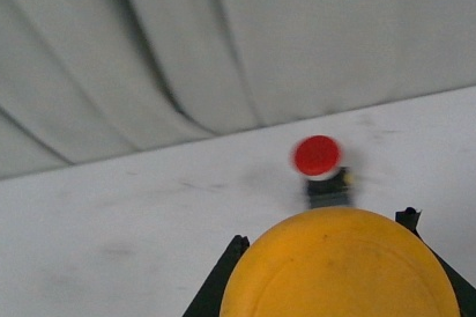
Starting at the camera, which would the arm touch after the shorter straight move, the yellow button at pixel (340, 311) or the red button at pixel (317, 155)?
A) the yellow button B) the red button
A)
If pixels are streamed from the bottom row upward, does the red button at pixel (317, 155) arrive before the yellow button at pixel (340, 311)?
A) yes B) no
B)
